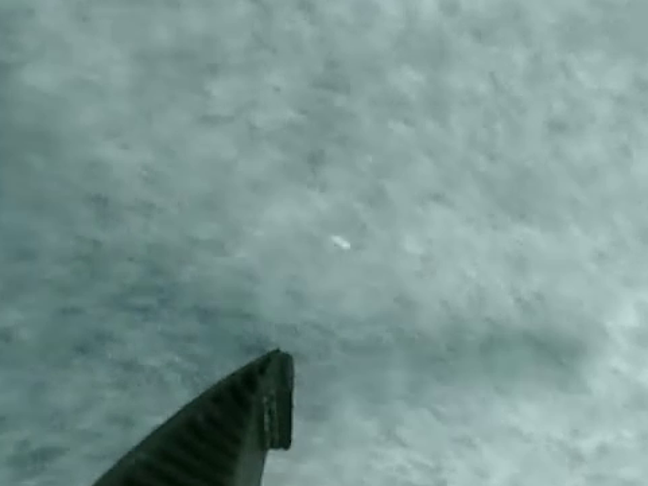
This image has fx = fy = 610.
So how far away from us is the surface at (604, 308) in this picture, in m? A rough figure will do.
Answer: The depth is 0.13 m.
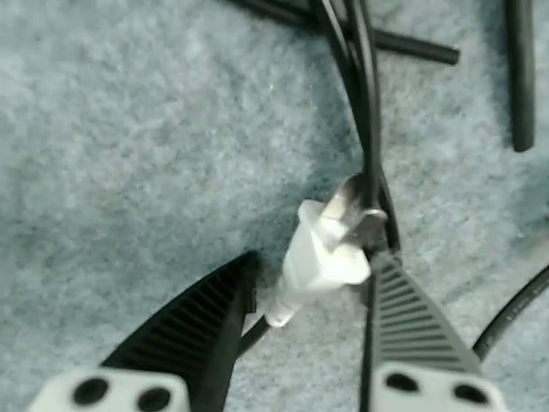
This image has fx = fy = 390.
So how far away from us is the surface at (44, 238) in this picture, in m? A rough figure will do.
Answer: The depth is 0.09 m.
